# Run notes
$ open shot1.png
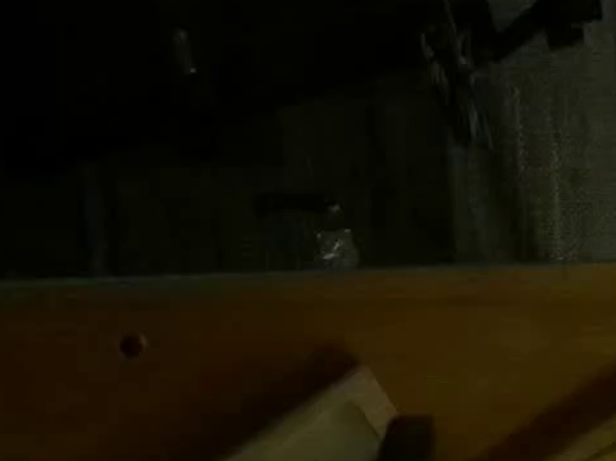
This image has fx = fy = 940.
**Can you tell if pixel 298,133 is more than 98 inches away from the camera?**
No.

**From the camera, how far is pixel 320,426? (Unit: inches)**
15.0 inches, roughly.

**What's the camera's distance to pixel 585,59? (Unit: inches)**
Roughly 53.0 inches from the viewpoint.

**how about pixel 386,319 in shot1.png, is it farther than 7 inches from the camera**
Yes.

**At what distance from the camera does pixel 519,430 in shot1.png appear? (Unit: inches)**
Somewhere near 15.5 inches.

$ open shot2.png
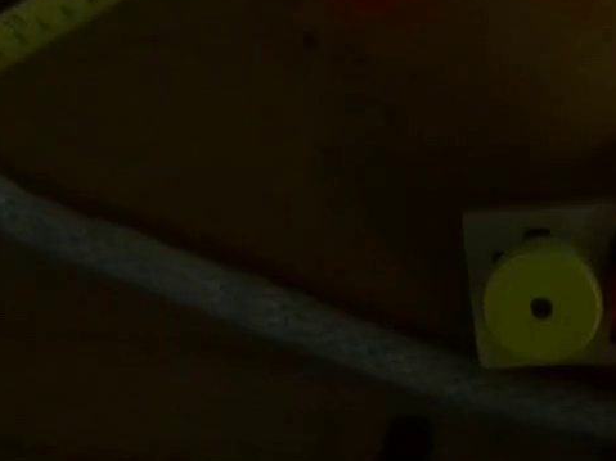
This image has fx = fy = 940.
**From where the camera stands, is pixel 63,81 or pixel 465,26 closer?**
Should be pixel 465,26.

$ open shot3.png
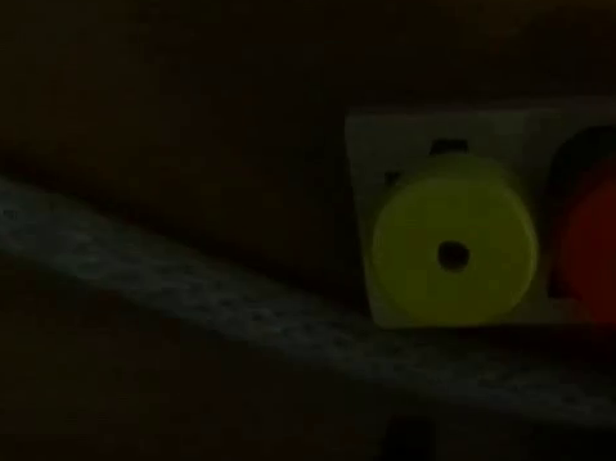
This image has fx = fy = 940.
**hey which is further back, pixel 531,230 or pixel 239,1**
The more distant is pixel 239,1.

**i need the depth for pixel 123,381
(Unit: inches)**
I'd say 10.9 inches.

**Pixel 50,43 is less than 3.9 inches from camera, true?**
No.

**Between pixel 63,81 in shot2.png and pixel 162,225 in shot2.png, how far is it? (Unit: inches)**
Around 2.2 inches, point to point.

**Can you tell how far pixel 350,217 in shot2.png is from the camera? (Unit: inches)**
I'd estimate 12.8 inches.

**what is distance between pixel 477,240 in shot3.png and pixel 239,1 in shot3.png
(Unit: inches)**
My estimate is 3.1 inches.

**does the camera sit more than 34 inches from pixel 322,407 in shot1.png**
No.

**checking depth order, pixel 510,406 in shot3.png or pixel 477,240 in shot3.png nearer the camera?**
Pixel 477,240 in shot3.png is closest.

